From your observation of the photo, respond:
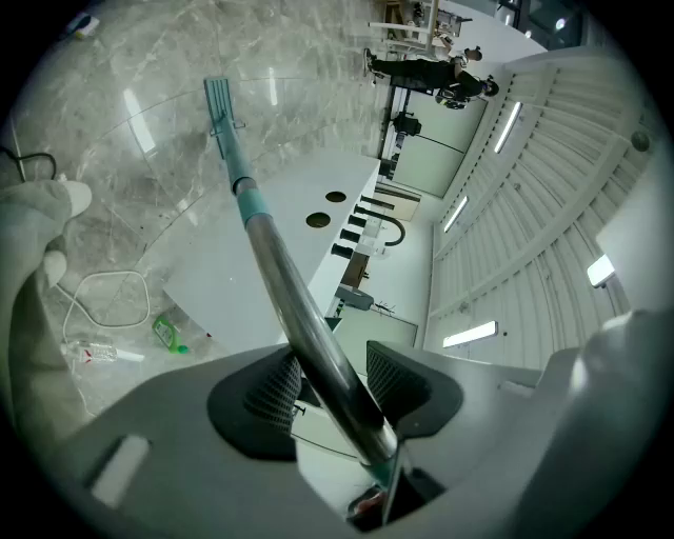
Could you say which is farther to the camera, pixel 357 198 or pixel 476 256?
pixel 476 256

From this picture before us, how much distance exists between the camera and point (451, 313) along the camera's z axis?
112.96 inches

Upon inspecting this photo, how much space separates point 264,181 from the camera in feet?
2.65

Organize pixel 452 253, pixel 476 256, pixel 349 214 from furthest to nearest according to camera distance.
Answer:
pixel 452 253 → pixel 476 256 → pixel 349 214

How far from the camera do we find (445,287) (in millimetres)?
3443

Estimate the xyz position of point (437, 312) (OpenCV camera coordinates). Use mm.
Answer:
(2298, 1028, 3216)

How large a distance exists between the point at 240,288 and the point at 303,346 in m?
0.47

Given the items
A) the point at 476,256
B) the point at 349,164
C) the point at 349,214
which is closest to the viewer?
the point at 349,214

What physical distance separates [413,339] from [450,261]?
87.31 inches

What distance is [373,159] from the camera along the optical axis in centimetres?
107.0

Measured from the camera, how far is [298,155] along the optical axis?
3.237 feet

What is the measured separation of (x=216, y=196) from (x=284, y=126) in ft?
1.95

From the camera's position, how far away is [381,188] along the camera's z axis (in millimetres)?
4904

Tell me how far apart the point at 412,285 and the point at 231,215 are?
14.101 feet

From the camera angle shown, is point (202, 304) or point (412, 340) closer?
point (202, 304)

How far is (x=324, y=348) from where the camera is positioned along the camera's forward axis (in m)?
0.10

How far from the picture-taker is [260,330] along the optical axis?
412 millimetres

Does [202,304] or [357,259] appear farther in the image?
[357,259]

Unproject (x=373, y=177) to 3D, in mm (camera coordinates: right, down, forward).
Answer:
(251, -623, 1000)

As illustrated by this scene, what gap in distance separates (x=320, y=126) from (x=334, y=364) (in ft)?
5.15

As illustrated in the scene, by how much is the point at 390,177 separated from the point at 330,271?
5384 mm

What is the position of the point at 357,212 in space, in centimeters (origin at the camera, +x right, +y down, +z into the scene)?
(10.2, -27.5, 76.2)

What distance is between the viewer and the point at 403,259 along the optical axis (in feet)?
14.56
